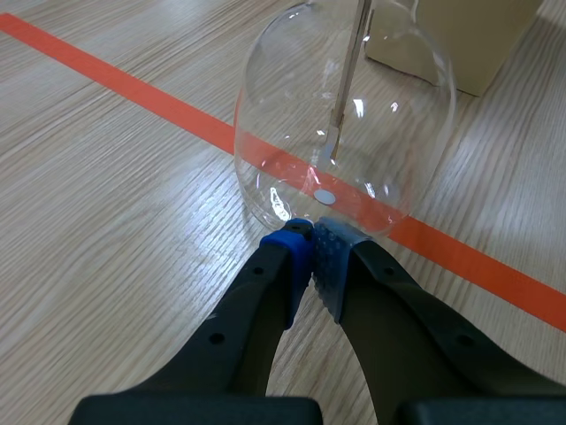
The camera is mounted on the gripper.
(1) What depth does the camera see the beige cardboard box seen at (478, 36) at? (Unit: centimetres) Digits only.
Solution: 22.7
